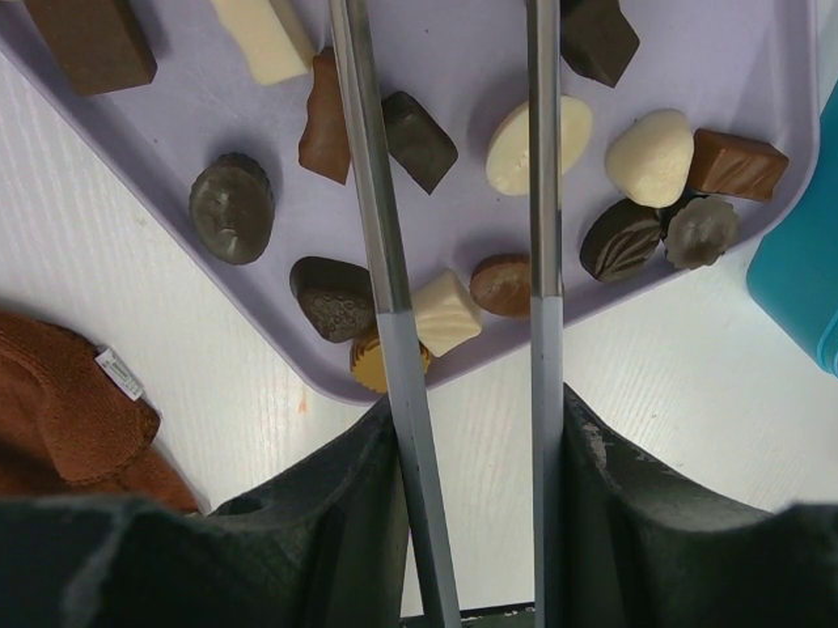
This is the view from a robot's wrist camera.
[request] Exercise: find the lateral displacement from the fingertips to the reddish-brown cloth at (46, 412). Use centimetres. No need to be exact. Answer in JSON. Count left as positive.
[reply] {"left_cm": 16}
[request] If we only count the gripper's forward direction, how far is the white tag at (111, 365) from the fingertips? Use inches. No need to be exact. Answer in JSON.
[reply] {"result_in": 2}
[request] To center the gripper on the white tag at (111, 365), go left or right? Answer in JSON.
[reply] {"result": "left"}
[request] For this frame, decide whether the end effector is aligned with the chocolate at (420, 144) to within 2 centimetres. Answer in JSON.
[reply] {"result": false}
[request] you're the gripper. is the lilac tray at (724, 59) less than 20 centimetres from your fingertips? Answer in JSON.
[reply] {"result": true}
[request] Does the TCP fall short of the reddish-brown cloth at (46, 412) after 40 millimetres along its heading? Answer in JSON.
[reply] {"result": false}
